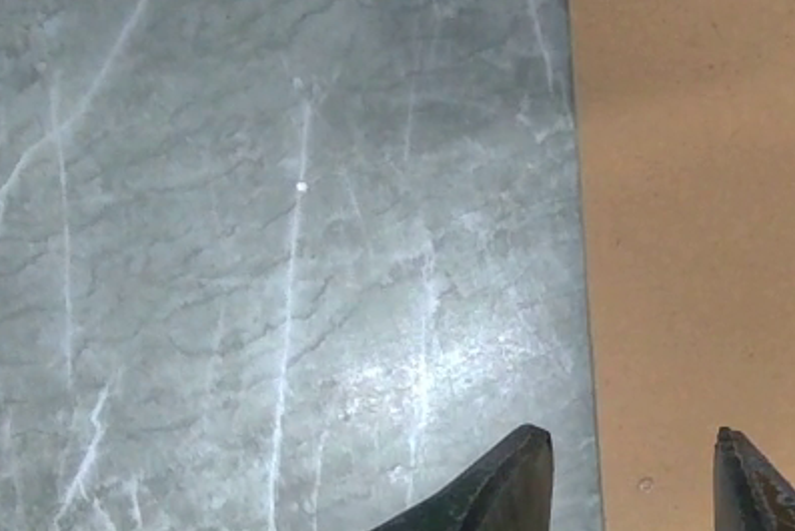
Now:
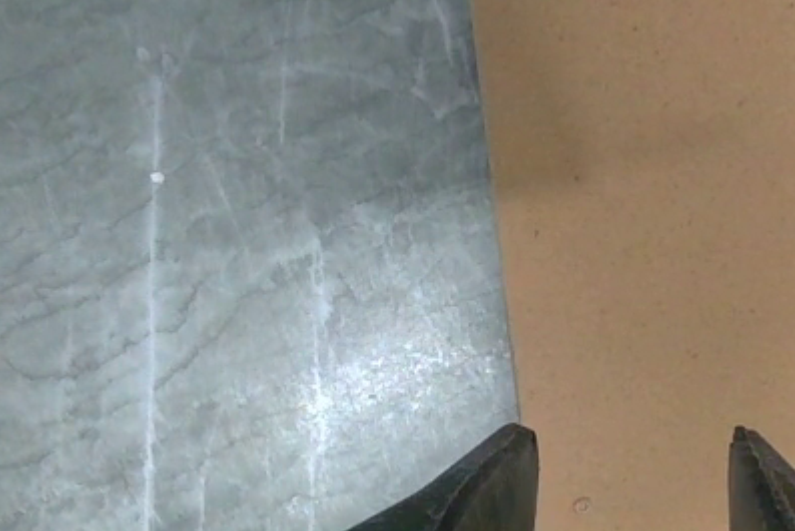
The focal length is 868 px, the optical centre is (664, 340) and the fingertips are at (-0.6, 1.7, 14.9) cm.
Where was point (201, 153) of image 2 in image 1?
[339, 167]
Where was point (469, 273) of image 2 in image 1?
[557, 275]
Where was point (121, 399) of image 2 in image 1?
[258, 375]
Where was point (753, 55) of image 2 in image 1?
out of view
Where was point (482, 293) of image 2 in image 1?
[568, 293]
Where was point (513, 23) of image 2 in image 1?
[606, 60]
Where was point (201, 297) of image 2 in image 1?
[330, 289]
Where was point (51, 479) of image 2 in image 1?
[197, 442]
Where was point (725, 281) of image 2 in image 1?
[781, 289]
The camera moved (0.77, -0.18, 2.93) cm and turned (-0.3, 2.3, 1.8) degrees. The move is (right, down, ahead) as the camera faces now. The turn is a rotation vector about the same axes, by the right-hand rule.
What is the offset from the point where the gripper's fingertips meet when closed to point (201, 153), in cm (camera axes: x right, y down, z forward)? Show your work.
Same point in image 1: (339, 167)
Lens distortion: small
Without the rotation = (339, 167) rotated by (0.3, -2.3, -1.8) degrees = (293, 170)
Parallax in x = 293 - 201 = 92 px
Pixels from centre = 293 - 664 = -371 px
Depth = (focal length × move right - pixels from centre × move ahead) / parallax = (868 × 0.77 - (-371) × 2.93) / 92 = (668.36 - (-1087.03)) / 92 = 1755.39 / 92 = 19.1 cm
Right of the camera = (x - centre x) × depth / focal length = (201 - 664) × 19.1 / 868 = -10.2 cm
Down from the camera = (y - centre y) × depth / focal length = (153 - 340) × 19.1 / 868 = -4.1 cm
From the fingertips = (right, down, depth) - fingertips = (-10.2, -4.1, 19.1) - (-0.6, 1.7, 14.9) = (-9.6, -5.8, 4.2) cm
Between the fingers? no
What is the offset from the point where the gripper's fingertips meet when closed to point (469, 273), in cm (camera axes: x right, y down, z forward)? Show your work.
Same point in image 1: (557, 275)
Lens distortion: small
Without the rotation = (557, 275) rotated by (0.3, -2.3, -1.8) degrees = (519, 274)
Parallax in x = 519 - 469 = 50 px
Pixels from centre = 519 - 664 = -145 px
Depth = (focal length × move right - pixels from centre × move ahead) / parallax = (868 × 0.77 - (-145) × 2.93) / 50 = (668.36 - (-424.85)) / 50 = 1093.21 / 50 = 21.9 cm
Right of the camera = (x - centre x) × depth / focal length = (469 - 664) × 21.9 / 868 = -4.9 cm
Down from the camera = (y - centre y) × depth / focal length = (273 - 340) × 21.9 / 868 = -1.7 cm
From the fingertips = (right, down, depth) - fingertips = (-4.9, -1.7, 21.9) - (-0.6, 1.7, 14.9) = (-4.3, -3.4, 7.0) cm
Between the fingers? no
